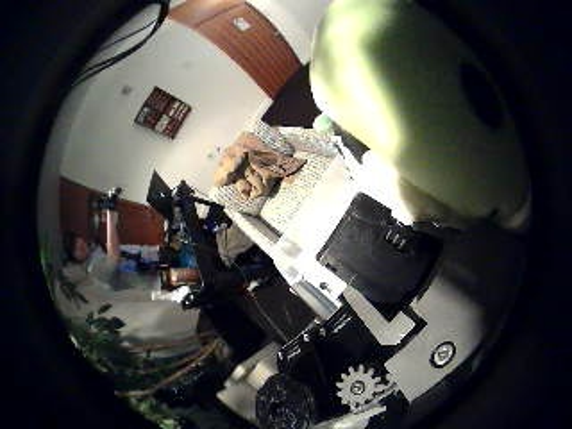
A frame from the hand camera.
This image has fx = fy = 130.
Question: Pixel (x=263, y=197) to pixel (x=181, y=181), how far?
A. 81.2 cm
B. 115.8 cm
Answer: A. 81.2 cm

Question: Check: pixel (x=206, y=167) nearer than 100 cm to camera?
A. Yes
B. No
Answer: B. No

Question: Is pixel (x=267, y=206) located more distant from the camera compared to pixel (x=263, y=161)?
A. No
B. Yes
Answer: B. Yes

